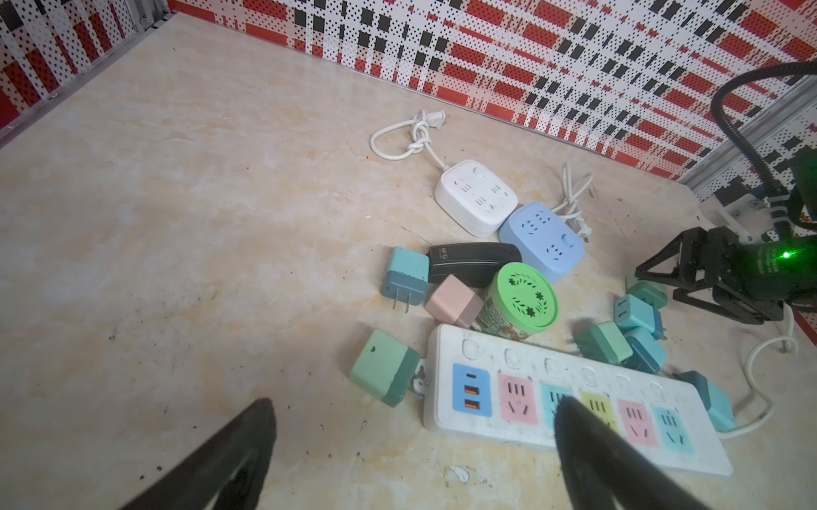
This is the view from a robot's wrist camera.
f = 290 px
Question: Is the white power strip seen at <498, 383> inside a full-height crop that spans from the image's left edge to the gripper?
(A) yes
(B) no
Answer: B

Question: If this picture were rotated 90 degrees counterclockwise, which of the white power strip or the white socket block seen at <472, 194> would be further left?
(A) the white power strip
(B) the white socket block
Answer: B

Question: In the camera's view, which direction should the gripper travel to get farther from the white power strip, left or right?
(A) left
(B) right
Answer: A

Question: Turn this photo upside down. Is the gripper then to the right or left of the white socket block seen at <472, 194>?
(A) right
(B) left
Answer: A

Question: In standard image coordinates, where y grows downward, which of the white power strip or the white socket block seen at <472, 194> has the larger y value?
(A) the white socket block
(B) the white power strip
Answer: B

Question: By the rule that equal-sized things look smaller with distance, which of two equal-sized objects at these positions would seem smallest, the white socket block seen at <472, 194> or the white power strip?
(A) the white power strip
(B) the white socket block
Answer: B

